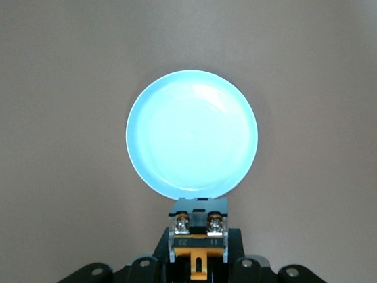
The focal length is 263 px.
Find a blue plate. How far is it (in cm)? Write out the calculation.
Location: (191, 132)
Endpoints: (125, 136), (257, 132)
Span in pixels = sqrt((257 - 125)^2 + (136 - 132)^2) = 132 px
Actual span: about 18.6 cm
Depth = focal length * actual span / span in pixels = 263 * 18.6 / 132 = 37.1 cm
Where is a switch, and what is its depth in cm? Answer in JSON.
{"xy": [198, 234], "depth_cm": 12.6}
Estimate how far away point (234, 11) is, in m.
0.376
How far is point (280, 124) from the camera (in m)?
0.395
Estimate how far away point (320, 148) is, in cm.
40.1
